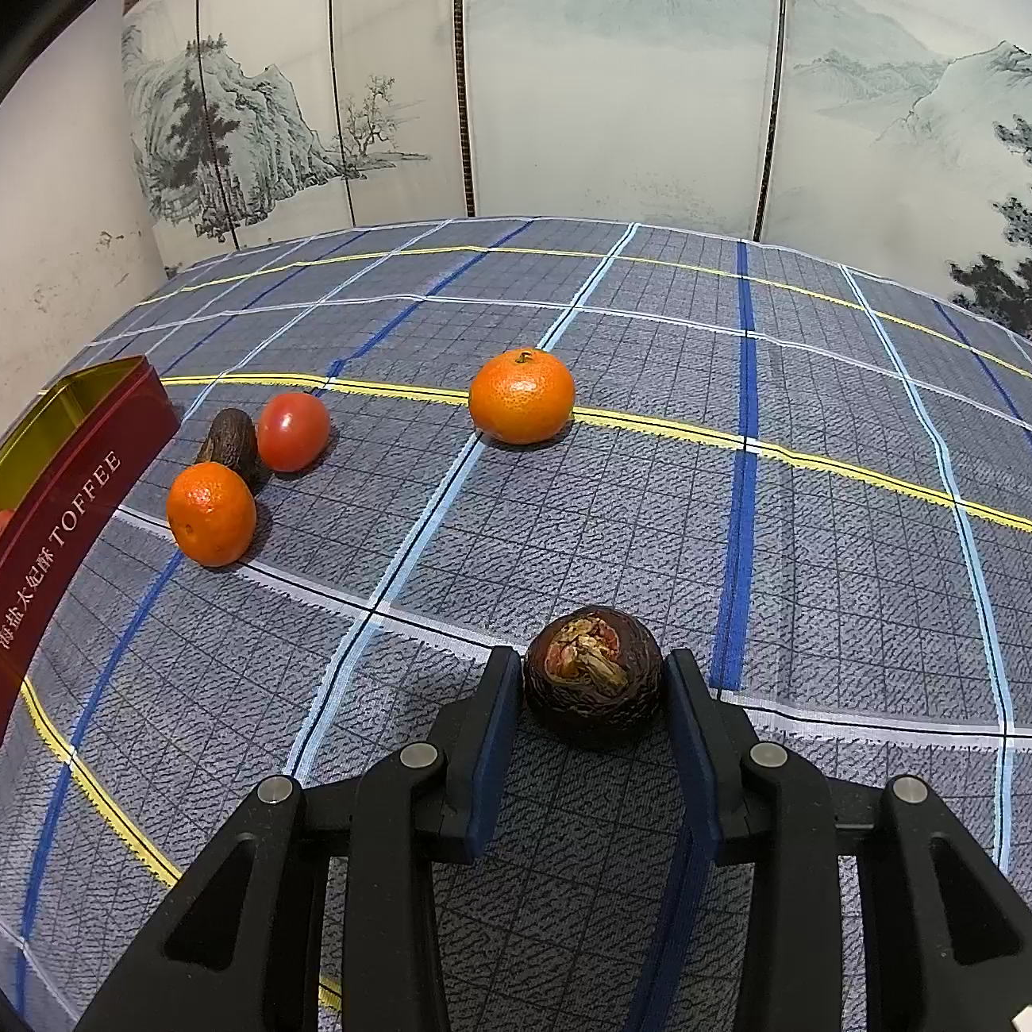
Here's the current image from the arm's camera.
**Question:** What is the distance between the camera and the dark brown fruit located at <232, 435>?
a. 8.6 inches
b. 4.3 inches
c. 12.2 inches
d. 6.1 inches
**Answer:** d

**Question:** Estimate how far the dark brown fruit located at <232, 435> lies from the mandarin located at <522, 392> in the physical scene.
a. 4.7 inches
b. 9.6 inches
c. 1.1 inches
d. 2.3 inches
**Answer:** a

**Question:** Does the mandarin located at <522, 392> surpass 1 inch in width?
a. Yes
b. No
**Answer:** a

